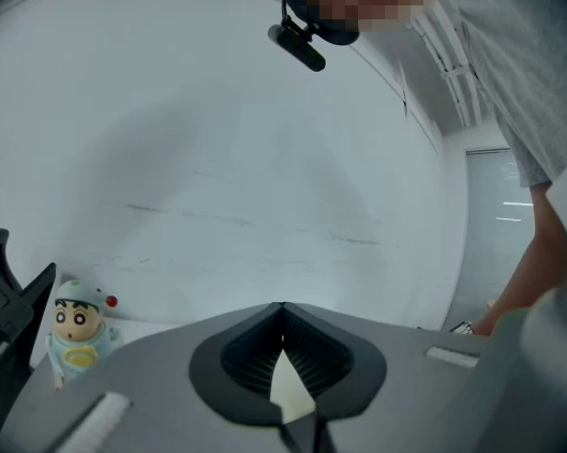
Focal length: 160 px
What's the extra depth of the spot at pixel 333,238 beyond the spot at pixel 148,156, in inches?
about 11.7 inches
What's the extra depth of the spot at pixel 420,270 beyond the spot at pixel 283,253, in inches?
about 26.7 inches
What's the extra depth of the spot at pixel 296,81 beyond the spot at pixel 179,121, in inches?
about 5.5 inches
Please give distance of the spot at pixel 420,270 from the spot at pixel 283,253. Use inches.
about 56.8 inches
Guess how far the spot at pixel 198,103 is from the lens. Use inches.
about 13.5 inches
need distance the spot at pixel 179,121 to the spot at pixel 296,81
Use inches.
about 16.9 inches
